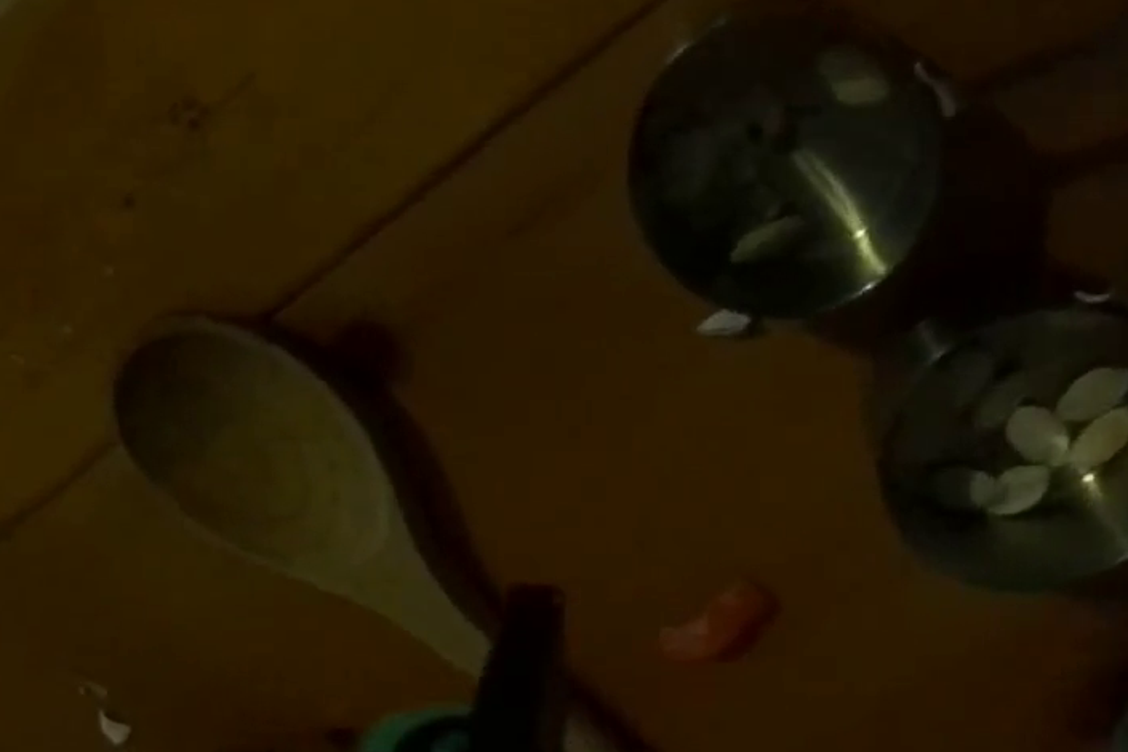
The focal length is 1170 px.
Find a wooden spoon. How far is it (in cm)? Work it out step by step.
Position in the image: (248, 442)
Endpoints: (128, 362), (448, 576)
Apparent size = √((448 − 128)² + (576 − 362)²) = 385 px
Physical size ≈ 9.1 cm
Distance from the camera = focal length × physical size / apparent size = 1170 × 9.1 / 385 = 27.7 cm
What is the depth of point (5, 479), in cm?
29.8
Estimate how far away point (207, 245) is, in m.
0.268
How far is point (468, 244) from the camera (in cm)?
26.8
